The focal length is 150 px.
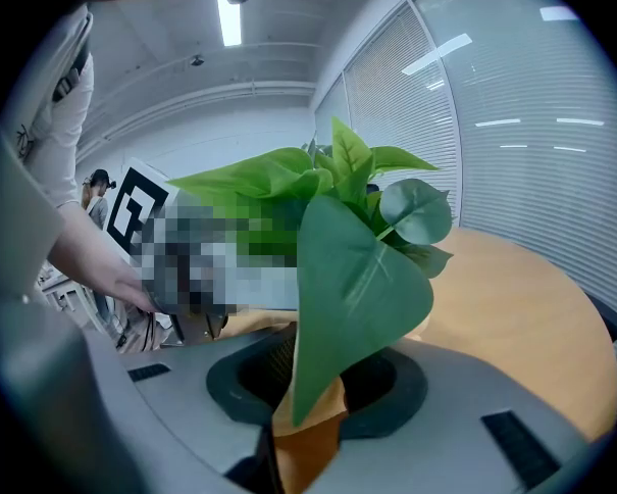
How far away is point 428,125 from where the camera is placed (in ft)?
2.115

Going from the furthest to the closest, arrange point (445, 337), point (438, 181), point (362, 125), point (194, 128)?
point (194, 128)
point (362, 125)
point (438, 181)
point (445, 337)

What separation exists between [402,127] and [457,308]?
1.281 m

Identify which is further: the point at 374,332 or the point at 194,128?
the point at 194,128

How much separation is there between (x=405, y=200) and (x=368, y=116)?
1641 mm

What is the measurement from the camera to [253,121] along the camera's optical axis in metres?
2.219

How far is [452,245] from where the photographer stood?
356 mm

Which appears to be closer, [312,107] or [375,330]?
[375,330]

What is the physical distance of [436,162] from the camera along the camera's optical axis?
0.688 metres

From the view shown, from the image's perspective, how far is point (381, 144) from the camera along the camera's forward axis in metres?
1.093

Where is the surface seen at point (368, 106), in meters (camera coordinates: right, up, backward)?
(0.540, 1.312, -1.080)

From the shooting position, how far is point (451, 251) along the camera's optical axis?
1.048ft

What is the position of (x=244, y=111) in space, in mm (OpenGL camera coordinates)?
(-1175, 2394, -2136)

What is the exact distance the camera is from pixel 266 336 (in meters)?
0.083

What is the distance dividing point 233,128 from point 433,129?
294.5cm

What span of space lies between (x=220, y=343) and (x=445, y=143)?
45.97 inches

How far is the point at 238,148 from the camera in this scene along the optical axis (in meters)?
2.305

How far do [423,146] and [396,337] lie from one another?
1.191m

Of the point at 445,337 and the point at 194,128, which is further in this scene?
the point at 194,128

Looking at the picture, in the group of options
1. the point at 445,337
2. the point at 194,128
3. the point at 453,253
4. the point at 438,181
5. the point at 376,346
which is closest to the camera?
the point at 376,346

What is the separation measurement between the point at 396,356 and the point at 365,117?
1784mm

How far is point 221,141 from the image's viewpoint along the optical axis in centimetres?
222.0

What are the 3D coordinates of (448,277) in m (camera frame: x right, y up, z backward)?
(0.259, -0.057, -0.222)
